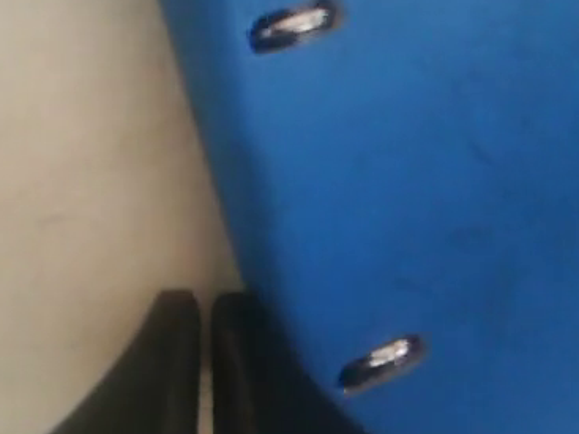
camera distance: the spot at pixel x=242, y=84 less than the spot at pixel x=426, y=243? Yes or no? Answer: Yes.
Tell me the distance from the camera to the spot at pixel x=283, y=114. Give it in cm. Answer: 11.6
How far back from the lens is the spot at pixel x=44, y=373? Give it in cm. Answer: 12.4
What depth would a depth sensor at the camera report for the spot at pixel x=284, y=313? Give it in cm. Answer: 12.8
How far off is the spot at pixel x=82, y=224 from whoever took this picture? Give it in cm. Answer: 12.4
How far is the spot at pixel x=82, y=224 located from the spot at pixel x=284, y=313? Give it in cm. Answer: 3.6
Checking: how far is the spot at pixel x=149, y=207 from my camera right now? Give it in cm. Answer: 12.8
